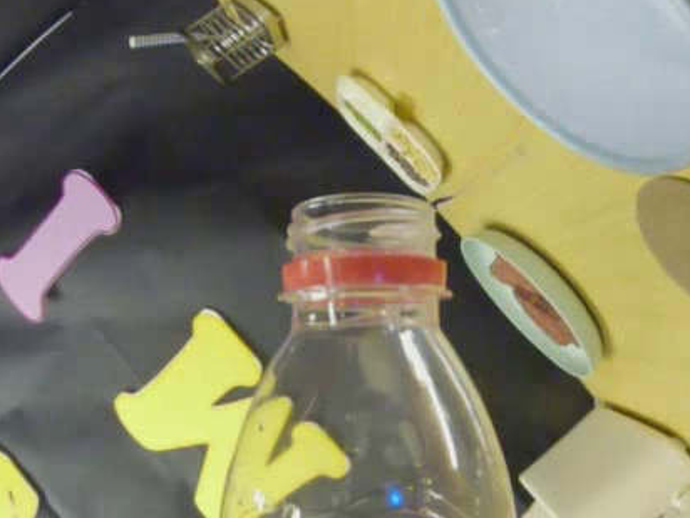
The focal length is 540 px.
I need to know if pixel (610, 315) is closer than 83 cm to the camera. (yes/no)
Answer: yes
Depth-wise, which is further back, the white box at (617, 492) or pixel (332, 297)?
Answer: the white box at (617, 492)
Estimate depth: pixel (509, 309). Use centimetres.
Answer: about 63.0 cm
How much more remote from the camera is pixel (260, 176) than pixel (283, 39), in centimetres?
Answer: about 27.0 cm
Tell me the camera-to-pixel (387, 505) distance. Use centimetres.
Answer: about 7.7 cm
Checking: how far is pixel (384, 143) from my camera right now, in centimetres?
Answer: about 54.6 cm
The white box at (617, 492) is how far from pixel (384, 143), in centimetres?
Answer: about 47.2 cm
